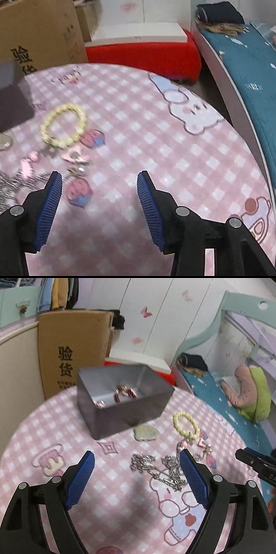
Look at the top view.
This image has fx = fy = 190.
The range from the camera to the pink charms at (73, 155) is 199 millimetres.
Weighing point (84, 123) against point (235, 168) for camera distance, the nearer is point (235, 168).
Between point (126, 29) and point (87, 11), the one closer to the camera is point (87, 11).
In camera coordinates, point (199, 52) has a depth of 1144 millimetres.
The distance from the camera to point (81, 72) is 299 millimetres.
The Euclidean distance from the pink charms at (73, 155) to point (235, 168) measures 180 millimetres.
